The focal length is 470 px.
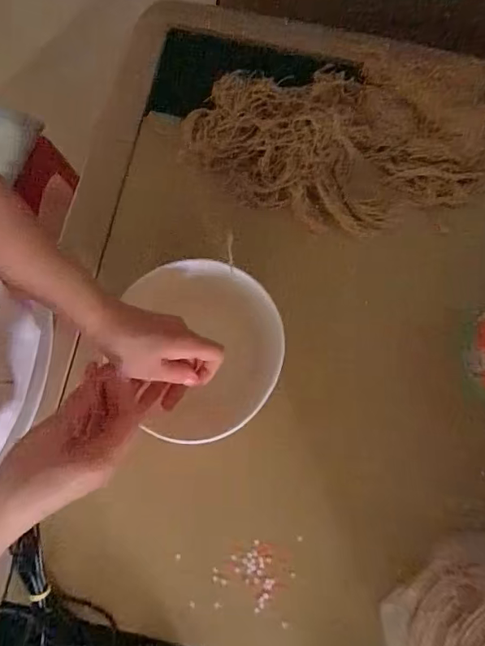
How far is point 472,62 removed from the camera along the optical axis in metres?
0.637

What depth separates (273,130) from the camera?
1.826 ft

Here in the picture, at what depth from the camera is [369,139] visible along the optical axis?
0.590 metres

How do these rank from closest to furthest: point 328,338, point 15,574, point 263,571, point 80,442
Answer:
point 80,442 → point 15,574 → point 263,571 → point 328,338

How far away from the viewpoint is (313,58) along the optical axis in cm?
63.3

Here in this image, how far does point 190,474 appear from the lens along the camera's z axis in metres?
0.581

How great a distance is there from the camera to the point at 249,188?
58.1cm

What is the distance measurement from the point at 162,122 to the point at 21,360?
35.1 cm

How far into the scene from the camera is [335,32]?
62.7 centimetres

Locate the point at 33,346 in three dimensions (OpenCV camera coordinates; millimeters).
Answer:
(-204, 20, 446)

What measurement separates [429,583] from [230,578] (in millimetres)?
204

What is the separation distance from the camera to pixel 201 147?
57.3cm

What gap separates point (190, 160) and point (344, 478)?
425mm

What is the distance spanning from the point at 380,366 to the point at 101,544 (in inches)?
15.01

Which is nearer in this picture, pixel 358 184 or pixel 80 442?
pixel 80 442

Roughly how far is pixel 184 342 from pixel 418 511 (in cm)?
33.9

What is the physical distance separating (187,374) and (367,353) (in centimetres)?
27.1

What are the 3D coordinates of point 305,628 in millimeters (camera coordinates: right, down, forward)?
(62, 314, 545)

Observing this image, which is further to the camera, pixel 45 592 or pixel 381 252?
pixel 381 252

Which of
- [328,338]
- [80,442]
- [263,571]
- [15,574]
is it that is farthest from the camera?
[328,338]

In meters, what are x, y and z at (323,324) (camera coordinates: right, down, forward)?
(0.101, -0.004, 0.617)

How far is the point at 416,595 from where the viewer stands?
0.537 meters
